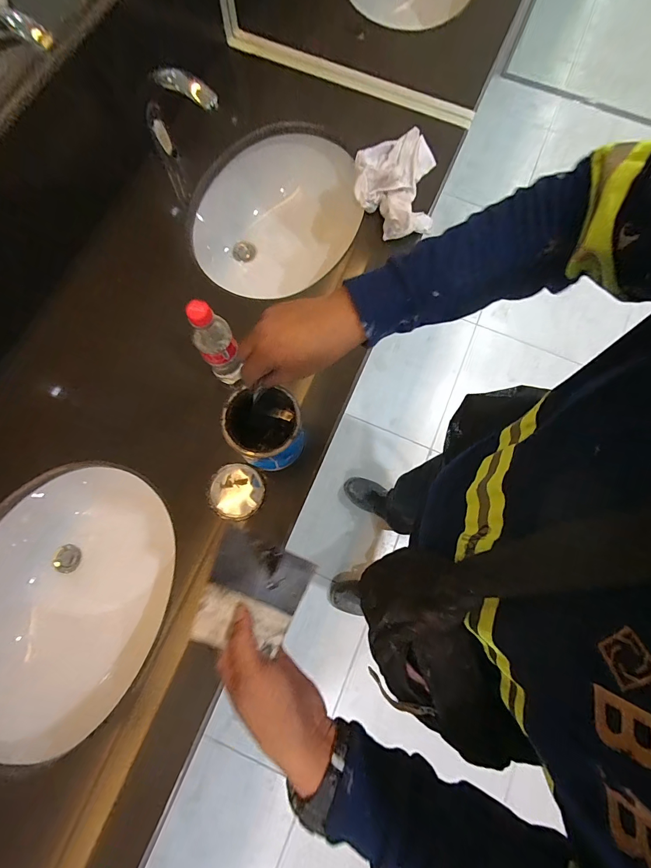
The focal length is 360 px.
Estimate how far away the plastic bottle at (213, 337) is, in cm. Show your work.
Edges: (189, 301), (239, 379)
Actual size ≈ 13.8 cm
Size in the image = √((239 − 189)² + (379 − 301)²) = 93 px
Distance from the camera = focal length × actual size / size in the image = 360 × 13.8 / 93 = 53.4 cm
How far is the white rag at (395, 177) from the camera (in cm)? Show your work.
Edges: (402, 135), (402, 238)
Actual size ≈ 20.5 cm
Size in the image = 238 − 135 = 103 px
Distance from the camera = focal length × actual size / size in the image = 360 × 20.5 / 103 = 71.7 cm
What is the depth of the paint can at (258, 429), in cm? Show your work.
Edges: (273, 387), (273, 472)
Actual size ≈ 12.8 cm
Size in the image = 472 − 387 = 85 px
Distance from the camera = focal length × actual size / size in the image = 360 × 12.8 / 85 = 54.2 cm
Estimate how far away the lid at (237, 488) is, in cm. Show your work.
Edges: (236, 463), (236, 521)
Actual size ≈ 9.5 cm
Size in the image = 521 − 463 = 58 px
Distance from the camera = focal length × actual size / size in the image = 360 × 9.5 / 58 = 59.0 cm
